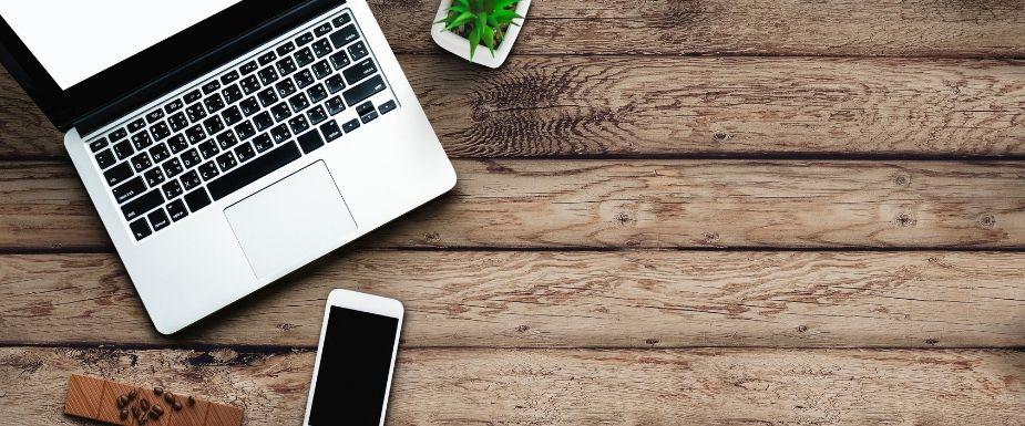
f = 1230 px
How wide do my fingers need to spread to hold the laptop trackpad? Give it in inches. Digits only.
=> 4.0
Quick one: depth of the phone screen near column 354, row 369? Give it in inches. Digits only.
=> 45.6
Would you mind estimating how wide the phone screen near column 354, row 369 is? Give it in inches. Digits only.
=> 2.5
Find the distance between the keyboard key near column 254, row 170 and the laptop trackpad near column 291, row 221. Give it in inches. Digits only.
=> 2.3
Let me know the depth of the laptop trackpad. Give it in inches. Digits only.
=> 44.7
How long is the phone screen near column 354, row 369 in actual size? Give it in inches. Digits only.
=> 4.3
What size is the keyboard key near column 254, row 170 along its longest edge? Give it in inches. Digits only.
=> 3.5
